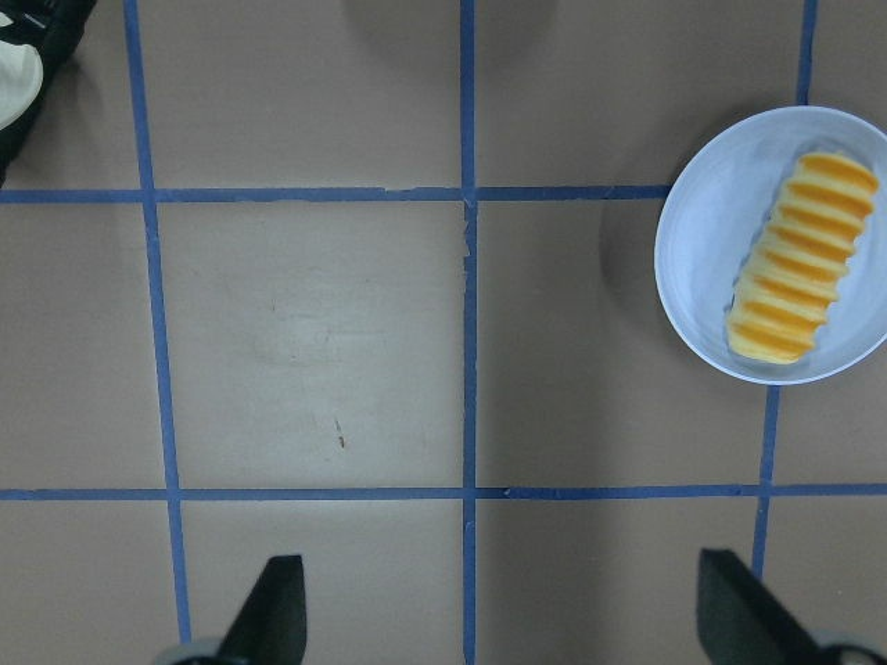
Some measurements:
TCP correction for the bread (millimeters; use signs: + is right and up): (+235, +82)
